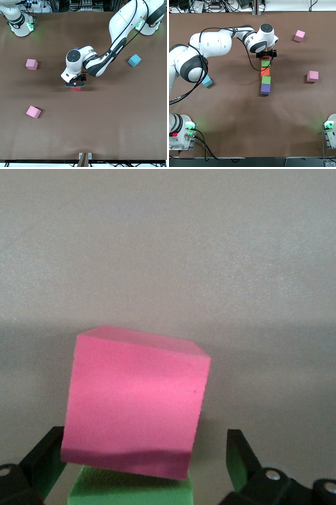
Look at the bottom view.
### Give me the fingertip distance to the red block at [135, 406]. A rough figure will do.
about 6 cm

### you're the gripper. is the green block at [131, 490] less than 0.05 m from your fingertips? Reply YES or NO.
YES

